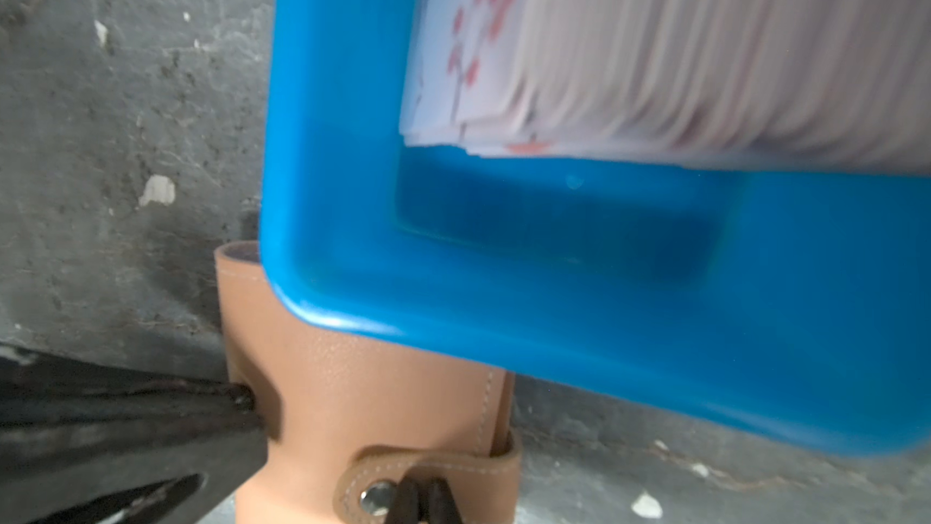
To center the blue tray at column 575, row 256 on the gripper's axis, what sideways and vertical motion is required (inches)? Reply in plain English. In the tool frame, pointing the fingers straight at the blue tray at column 575, row 256 calls for a shift of 1.3 in right and 2.2 in up.
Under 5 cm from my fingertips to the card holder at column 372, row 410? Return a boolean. true
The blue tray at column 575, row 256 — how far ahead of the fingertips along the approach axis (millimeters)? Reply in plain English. The gripper's remaining advance to be level with the blue tray at column 575, row 256 is 16 mm.
